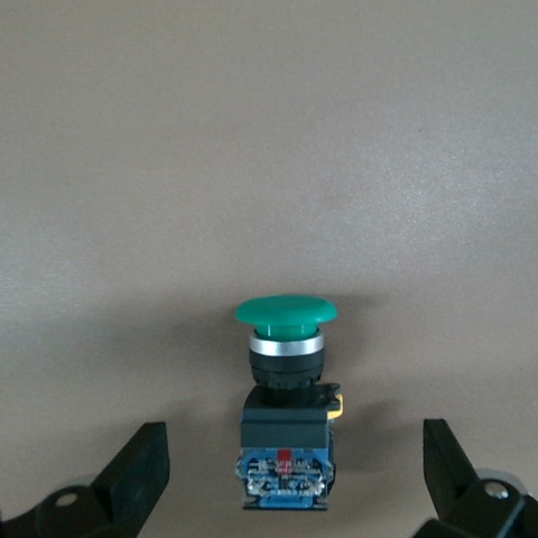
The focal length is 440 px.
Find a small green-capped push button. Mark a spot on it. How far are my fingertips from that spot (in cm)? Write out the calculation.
Where the fingertips would meet: at (295, 428), depth ≈ 16.4 cm
Small green-capped push button: at (283, 318), depth ≈ 16.1 cm
Ahead = object depth − fingertip depth = 16.1 − 16.4 = -0.3 cm
Right of the fingertips ≈ -0.4 cm
Down from the fingertips ≈ -4.2 cm
Straight-line distance = √(ahead² + right² + down²) = √((-0.3)² + (-0.4)² + (-4.2)²) = 4.2 cm
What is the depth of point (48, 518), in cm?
9.7
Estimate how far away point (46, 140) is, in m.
0.185
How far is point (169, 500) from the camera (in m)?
0.189
